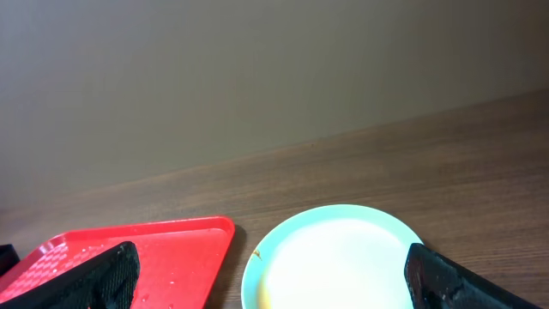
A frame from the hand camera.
Prompt: What distance separates the plate at (327, 261) from the camera?
Response: 0.309 meters

Prompt: With 0.2 meters more along my pointing direction, would I still be short of the red tray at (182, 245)? Write 1 for yes and 0 for no.
Response: 1

Prompt: If I wanted my jaws lined up with the plate at (327, 261), how far would I slide sideways?
Response: 0.061 meters right

